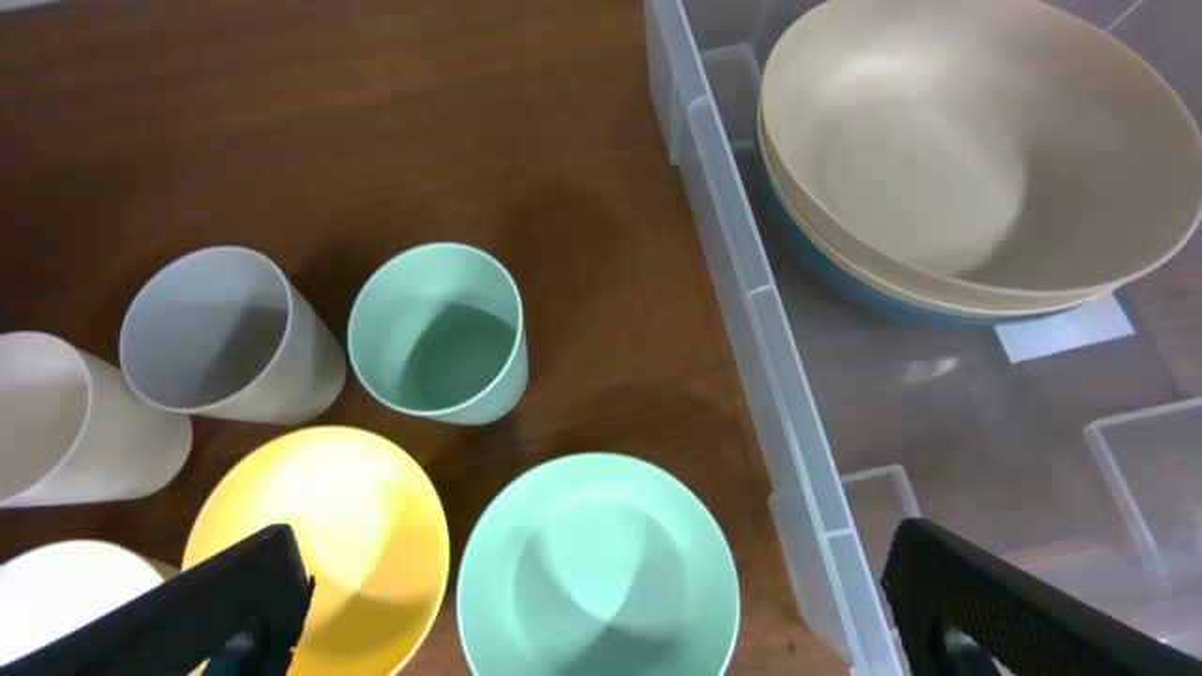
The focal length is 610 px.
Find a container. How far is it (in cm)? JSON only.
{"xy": [878, 393], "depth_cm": 32.8}
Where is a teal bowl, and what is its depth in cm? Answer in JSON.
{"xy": [598, 581], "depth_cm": 30.2}
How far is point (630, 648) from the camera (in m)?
0.292
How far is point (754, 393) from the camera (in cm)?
32.6
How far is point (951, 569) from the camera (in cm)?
7.9
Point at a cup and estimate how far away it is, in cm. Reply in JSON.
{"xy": [231, 350], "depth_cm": 32.1}
